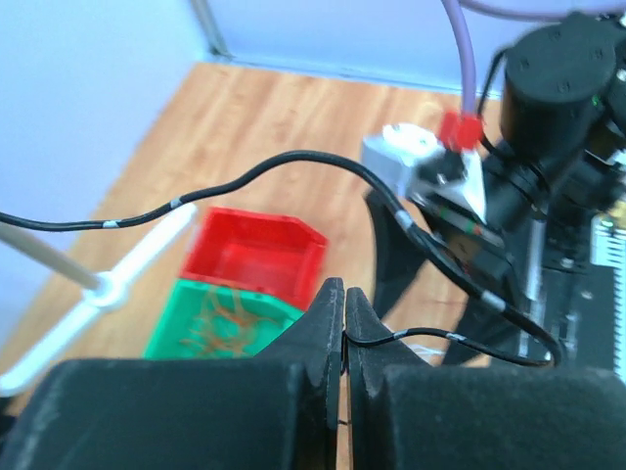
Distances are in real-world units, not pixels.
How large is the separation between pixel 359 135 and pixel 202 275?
0.371 metres

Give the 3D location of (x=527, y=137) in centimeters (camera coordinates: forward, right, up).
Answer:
(25.2, 13.3, 6.1)

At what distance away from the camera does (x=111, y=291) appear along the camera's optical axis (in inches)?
26.25

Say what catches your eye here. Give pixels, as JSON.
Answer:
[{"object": "black cable", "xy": [311, 154]}]

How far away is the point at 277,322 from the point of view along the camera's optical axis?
24.15 inches

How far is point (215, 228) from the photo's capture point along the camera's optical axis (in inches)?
25.67

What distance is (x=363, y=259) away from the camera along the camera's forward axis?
0.647 meters

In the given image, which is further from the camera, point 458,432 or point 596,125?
point 596,125

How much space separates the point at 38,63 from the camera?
649mm

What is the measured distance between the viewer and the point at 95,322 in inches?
26.57

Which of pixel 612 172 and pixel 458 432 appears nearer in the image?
pixel 458 432

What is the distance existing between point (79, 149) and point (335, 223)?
1.470 feet

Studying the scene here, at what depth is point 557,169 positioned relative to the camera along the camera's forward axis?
27.7 cm

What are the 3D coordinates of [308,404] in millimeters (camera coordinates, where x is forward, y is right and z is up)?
(44, 0, -18)

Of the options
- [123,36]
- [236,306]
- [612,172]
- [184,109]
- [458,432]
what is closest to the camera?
[458,432]

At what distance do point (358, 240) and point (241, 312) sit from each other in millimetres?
209

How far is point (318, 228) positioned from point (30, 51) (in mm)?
485

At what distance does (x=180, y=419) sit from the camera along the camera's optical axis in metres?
0.032
